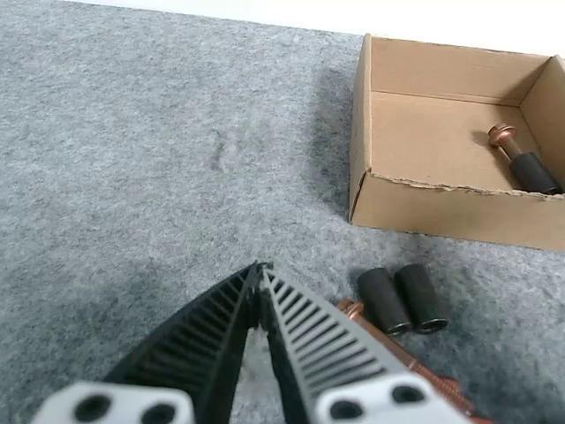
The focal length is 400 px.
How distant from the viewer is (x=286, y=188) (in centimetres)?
27.4

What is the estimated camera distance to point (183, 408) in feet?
0.229

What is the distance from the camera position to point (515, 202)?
0.220 meters

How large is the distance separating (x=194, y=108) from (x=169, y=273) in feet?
0.509

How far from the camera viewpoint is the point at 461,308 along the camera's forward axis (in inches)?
8.75

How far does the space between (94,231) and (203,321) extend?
176mm

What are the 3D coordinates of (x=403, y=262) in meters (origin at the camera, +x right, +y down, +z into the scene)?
(0.072, 0.031, 0.240)

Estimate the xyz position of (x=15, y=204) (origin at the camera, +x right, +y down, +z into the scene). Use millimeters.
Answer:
(-174, -5, 258)

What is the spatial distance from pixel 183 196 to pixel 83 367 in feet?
0.380

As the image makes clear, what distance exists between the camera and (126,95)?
33.4 cm

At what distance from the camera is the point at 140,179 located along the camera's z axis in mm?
275

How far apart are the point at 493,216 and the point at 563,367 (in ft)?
0.279

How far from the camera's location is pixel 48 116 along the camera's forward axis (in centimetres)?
31.5

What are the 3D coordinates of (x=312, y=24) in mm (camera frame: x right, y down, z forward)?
(29, -196, 418)

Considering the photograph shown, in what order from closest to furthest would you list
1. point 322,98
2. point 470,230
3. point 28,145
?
1. point 470,230
2. point 28,145
3. point 322,98

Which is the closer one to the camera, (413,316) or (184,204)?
(413,316)

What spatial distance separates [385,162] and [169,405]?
25.1 centimetres

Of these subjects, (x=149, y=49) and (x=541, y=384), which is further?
(x=149, y=49)

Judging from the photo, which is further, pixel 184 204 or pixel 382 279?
pixel 184 204

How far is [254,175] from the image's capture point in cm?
28.2

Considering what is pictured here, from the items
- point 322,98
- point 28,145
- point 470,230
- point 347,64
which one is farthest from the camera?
point 347,64

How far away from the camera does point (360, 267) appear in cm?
23.7

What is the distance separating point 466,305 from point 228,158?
18.2cm
